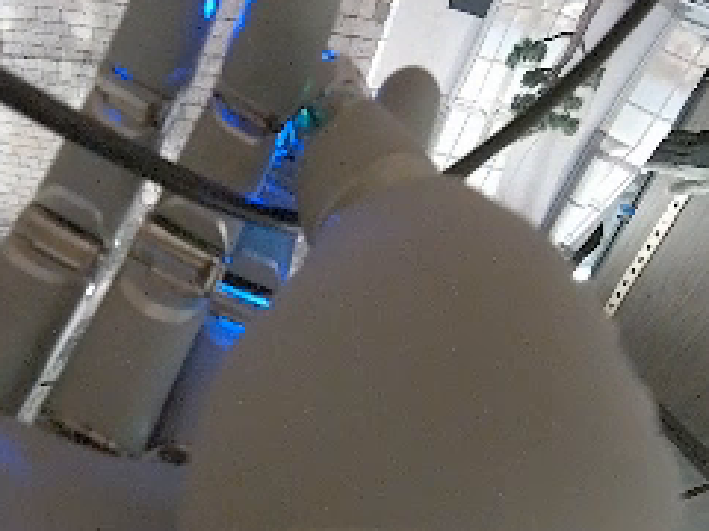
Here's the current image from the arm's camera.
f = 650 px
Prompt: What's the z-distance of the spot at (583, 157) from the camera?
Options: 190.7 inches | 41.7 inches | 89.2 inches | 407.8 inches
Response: 41.7 inches

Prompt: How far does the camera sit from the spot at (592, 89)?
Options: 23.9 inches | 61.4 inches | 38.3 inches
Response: 38.3 inches

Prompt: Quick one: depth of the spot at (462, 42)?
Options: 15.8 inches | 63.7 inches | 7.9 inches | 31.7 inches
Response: 31.7 inches

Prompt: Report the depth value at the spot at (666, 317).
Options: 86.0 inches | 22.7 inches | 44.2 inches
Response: 86.0 inches

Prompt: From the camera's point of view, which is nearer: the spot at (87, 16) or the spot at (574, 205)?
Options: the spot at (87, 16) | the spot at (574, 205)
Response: the spot at (87, 16)

